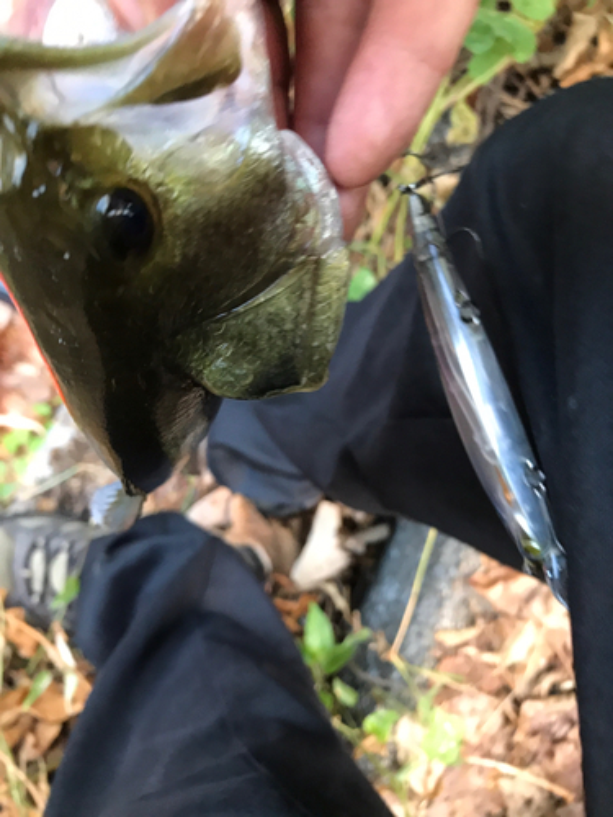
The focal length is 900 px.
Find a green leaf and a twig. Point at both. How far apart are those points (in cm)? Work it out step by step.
Green leaf: pixel (317, 634), depth ≈ 65.5 cm
Twig: pixel (414, 593), depth ≈ 66.5 cm
Offset in the image plane ≈ 7.7 cm
Depth offset = 66.5 - 65.5 = 1.0 cm
Distance = √(offset in the image plane² + depth offset²) = √(7.7² + 1.0²) = 7.8 cm
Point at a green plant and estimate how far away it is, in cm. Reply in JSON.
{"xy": [329, 657], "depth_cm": 65.2}
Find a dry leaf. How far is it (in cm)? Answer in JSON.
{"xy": [322, 549], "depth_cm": 69.6}
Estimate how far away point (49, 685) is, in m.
0.672
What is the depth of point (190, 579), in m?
0.593
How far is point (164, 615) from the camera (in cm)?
57.3
